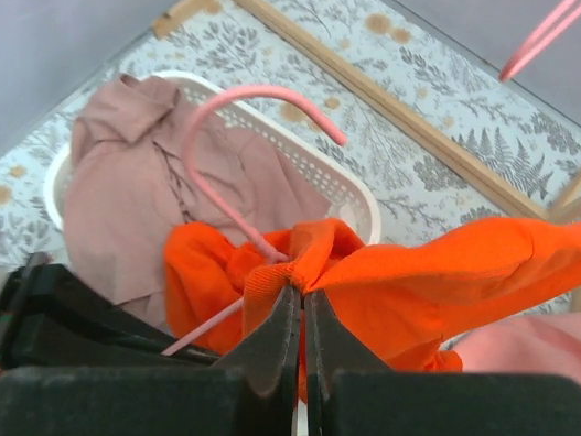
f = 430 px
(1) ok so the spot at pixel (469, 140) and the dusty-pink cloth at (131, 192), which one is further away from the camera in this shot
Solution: Measured from the camera, the farther of the spot at pixel (469, 140) and the dusty-pink cloth at (131, 192) is the spot at pixel (469, 140).
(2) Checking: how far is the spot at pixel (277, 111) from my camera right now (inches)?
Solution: Along the camera's viewing axis, the spot at pixel (277, 111) is 24.5 in out.
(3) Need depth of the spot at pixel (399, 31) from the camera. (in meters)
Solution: The estimated depth of the spot at pixel (399, 31) from the camera is 0.672 m.
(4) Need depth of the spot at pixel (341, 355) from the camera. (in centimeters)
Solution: Seen from the camera, the spot at pixel (341, 355) lies at a depth of 8.4 cm.
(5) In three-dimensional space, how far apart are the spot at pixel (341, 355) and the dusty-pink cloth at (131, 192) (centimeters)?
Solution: Straight-line distance, the spot at pixel (341, 355) to the dusty-pink cloth at (131, 192): 44.6 cm.
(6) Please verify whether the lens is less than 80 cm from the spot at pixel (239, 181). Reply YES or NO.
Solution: YES
